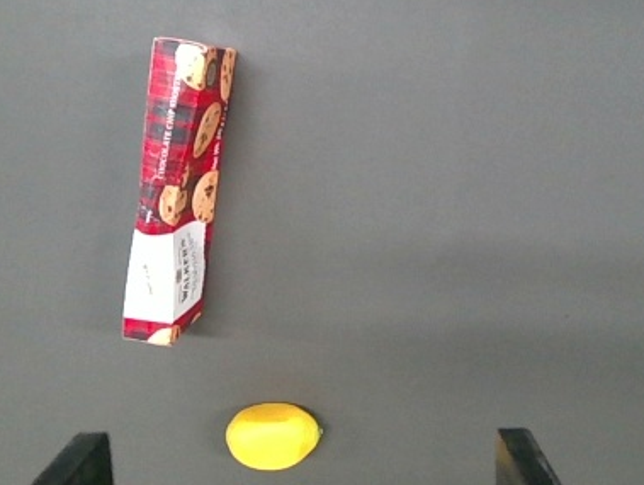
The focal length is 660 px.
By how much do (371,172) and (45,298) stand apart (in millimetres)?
308

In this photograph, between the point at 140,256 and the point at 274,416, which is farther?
the point at 274,416

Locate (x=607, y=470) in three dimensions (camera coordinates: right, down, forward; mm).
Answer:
(273, 218, 625)

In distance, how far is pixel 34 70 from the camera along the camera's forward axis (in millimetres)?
546

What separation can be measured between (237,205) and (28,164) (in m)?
0.179

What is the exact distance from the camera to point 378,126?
1.814 ft

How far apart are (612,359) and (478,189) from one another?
0.672 feet

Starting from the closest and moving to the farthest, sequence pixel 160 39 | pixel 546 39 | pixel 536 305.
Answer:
pixel 160 39, pixel 546 39, pixel 536 305

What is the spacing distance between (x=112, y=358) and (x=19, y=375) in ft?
0.289

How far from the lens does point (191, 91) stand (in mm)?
473

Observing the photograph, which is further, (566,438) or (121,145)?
(566,438)

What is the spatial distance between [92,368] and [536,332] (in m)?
0.402

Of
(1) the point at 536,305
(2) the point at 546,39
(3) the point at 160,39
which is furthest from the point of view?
(1) the point at 536,305

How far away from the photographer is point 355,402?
23.98 inches

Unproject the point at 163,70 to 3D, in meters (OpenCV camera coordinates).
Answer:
(-0.111, -0.121, 0.464)

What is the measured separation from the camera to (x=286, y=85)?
547mm

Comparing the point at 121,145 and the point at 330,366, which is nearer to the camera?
the point at 121,145

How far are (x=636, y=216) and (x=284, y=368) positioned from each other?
0.340 metres

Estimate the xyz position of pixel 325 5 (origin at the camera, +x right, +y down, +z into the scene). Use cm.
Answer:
(0.3, -19.2, 53.0)

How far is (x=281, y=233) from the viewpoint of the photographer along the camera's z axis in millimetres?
577

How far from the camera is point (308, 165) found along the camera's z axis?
0.562 m

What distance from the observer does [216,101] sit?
513 millimetres

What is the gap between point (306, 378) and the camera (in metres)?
0.605
